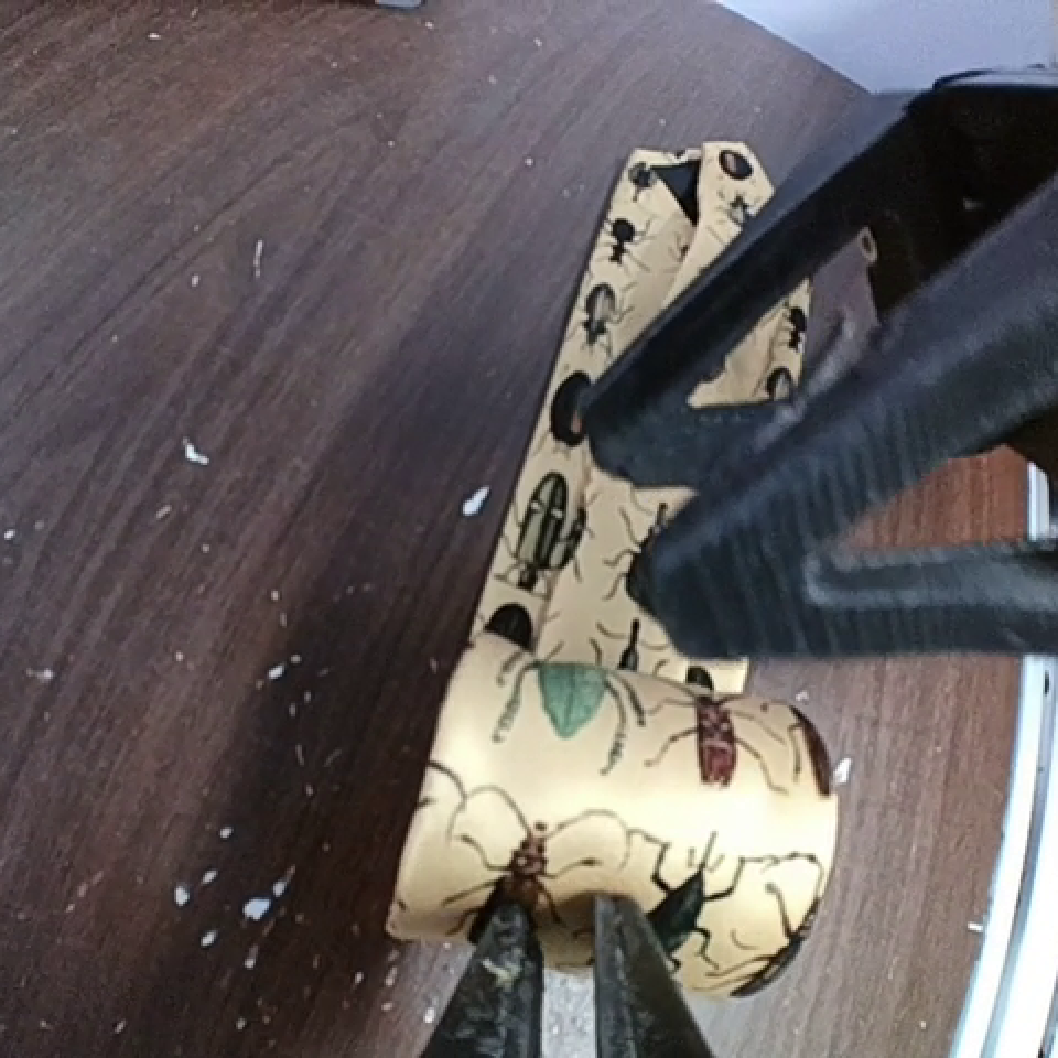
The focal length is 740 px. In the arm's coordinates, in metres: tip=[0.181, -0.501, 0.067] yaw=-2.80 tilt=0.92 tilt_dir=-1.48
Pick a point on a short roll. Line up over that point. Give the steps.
Short roll: at (609, 814)
Spot straight below the gripper: (570, 929)
Offset right in the picture: about 0.001 m
Offset up in the picture: about 0.015 m
Picture right, in the arm's axes = (cos(yaw), sin(yaw)) = (cos(-2.80), sin(-2.80)) = (-0.942, -0.335)
Picture up, in the arm's axes = (-sin(yaw), cos(yaw)) = (0.335, -0.942)
Move = offset right * picture right + offset up * picture up = 0.001 * (-0.942, -0.335) + 0.015 * (0.335, -0.942) = (0.004, -0.014) m
New position = tip + move = (0.181, -0.501) + (0.004, -0.014) = (0.185, -0.515) m
Length of the move = sqrt(0.004^2 + (-0.014)^2) = 0.015 m
Lined up before moving (within 0.02 m)? 0.015 < 0.02, so yes
